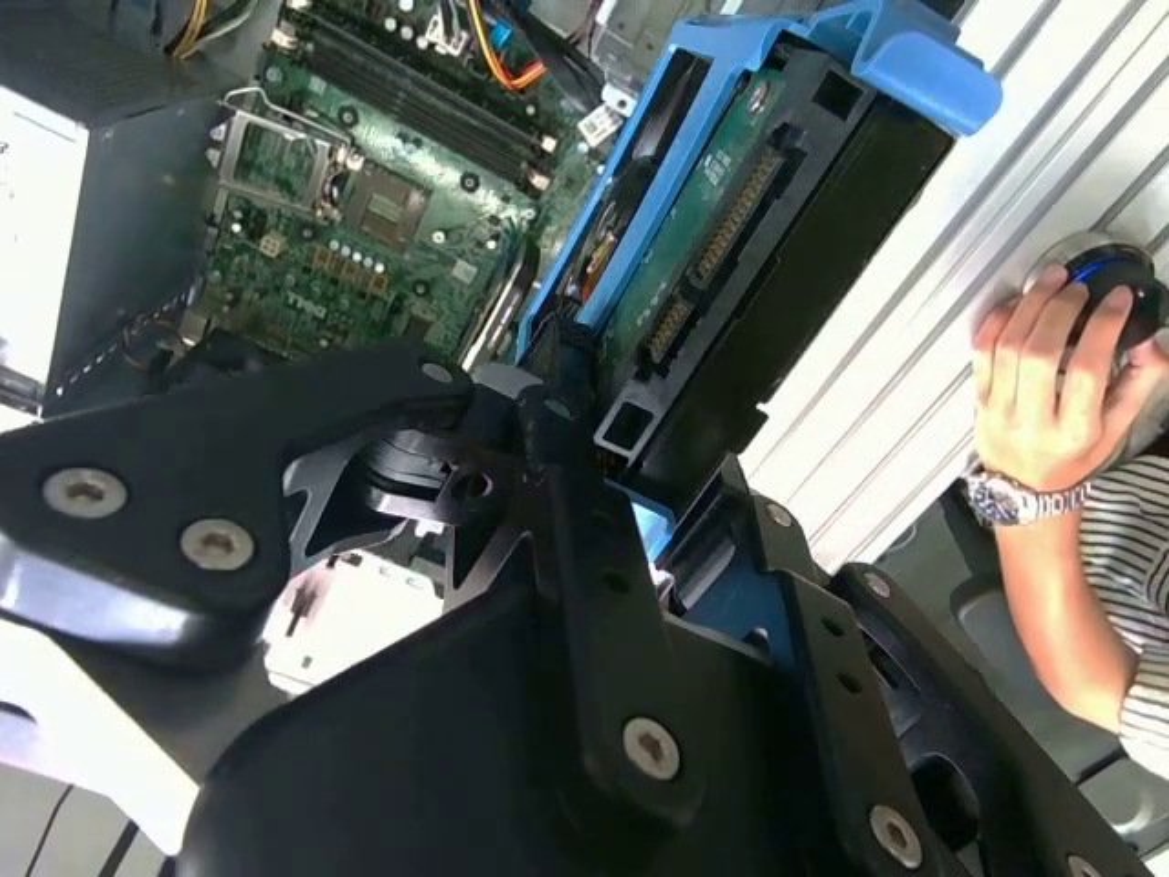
gripper opening for the processor chip @ (388, 205) - 4.1 centimeters
the processor chip @ (388, 205) observed depth - 42.8 centimeters
